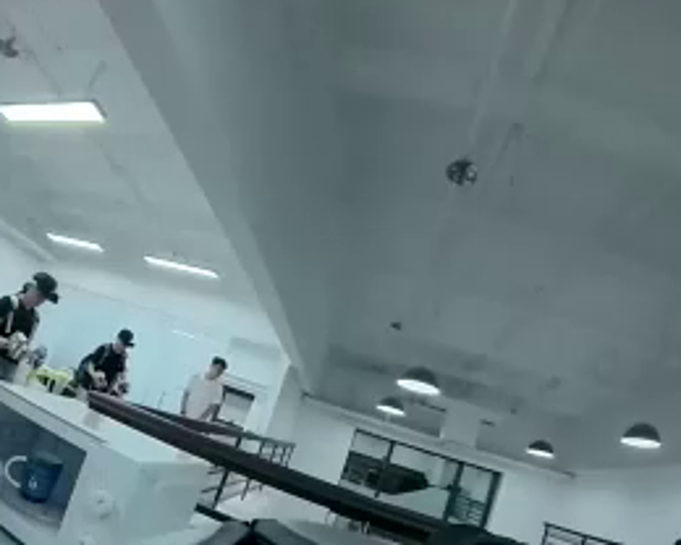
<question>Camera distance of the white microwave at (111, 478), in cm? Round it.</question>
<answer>44</answer>
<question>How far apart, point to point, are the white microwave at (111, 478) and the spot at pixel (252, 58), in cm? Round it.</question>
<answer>176</answer>
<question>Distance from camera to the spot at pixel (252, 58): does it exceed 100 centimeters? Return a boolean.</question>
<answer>True</answer>
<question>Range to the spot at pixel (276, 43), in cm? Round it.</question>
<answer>185</answer>
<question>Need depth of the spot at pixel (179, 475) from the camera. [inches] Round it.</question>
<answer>22</answer>
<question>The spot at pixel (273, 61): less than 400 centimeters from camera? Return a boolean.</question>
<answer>True</answer>
